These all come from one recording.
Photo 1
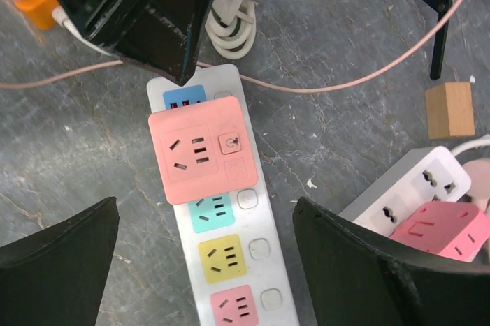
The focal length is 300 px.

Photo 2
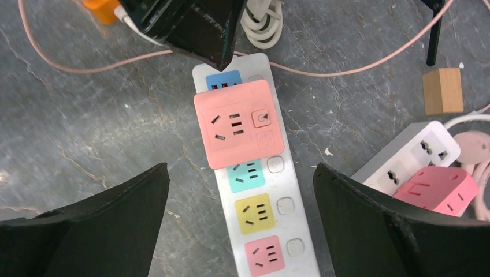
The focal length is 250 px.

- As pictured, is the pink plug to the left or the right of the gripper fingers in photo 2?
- right
